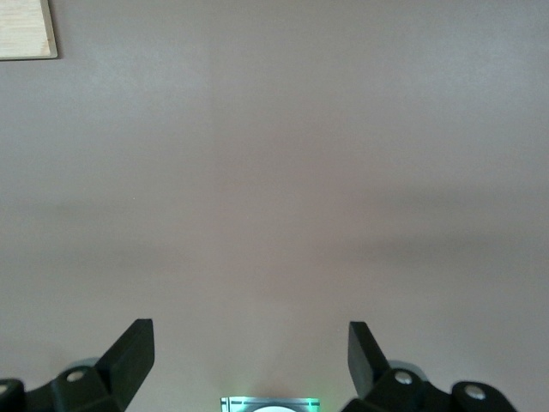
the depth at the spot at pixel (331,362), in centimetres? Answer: 62.7 centimetres
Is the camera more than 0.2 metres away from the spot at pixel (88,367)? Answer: Nope
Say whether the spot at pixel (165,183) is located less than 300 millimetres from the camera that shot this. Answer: Nope
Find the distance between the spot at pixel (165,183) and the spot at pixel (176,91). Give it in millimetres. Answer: 146 millimetres
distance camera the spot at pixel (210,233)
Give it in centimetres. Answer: 56.6 centimetres
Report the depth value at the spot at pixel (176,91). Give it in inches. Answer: 20.0 inches
